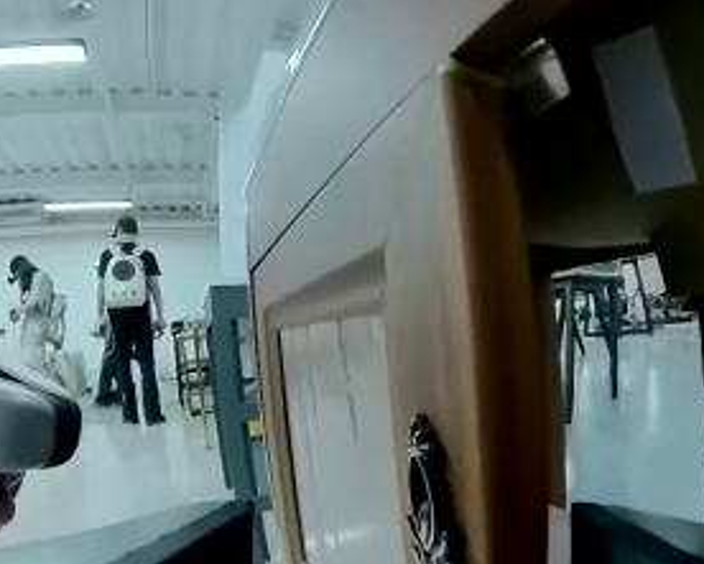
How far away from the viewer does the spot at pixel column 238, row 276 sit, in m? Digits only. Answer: 3.085
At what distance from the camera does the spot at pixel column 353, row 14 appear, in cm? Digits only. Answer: 12.2
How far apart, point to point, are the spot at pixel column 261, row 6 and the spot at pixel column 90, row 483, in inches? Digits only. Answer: 116.5
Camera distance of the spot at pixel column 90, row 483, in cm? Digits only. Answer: 164.5
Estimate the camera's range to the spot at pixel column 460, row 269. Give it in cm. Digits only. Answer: 7.4
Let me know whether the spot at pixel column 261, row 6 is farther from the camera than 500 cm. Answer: No.
